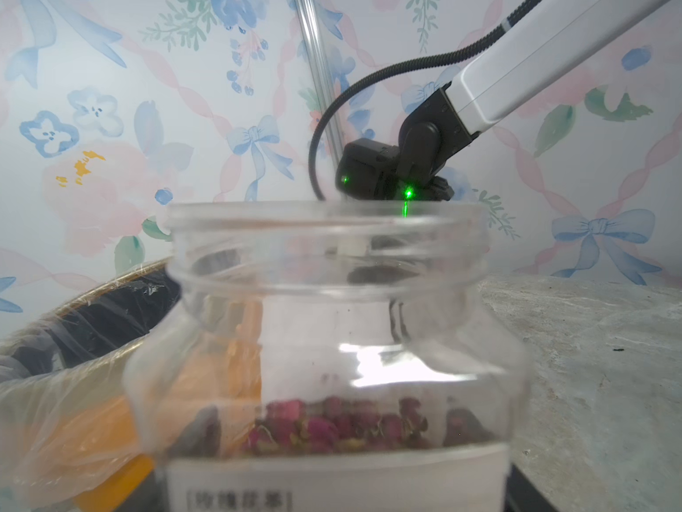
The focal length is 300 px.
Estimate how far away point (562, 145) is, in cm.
53.9
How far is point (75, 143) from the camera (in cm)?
46.8
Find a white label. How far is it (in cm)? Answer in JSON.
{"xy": [453, 482], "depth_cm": 5.4}
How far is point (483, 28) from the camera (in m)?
0.541
